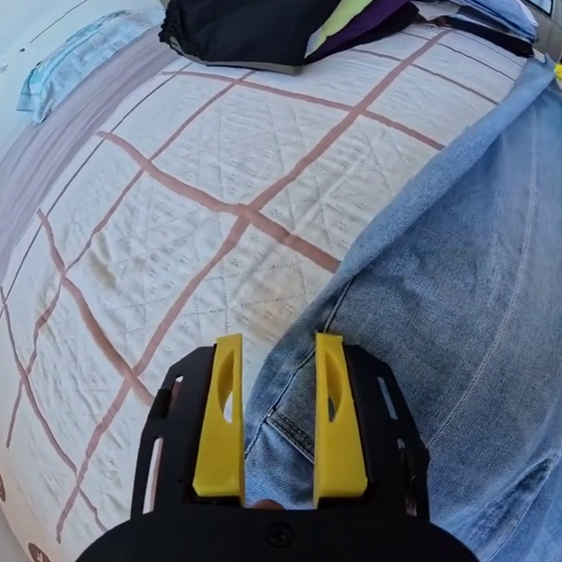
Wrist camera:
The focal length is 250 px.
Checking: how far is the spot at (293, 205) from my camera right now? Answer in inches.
The depth is 10.0 inches.
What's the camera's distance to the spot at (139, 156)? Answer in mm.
354 millimeters, roughly.
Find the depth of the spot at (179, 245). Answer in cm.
About 26.9 centimeters from the camera.
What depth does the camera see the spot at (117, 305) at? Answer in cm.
The depth is 26.5 centimeters.
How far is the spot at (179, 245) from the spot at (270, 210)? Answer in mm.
It comes to 104 millimeters.
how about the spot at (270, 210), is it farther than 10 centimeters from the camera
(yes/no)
yes
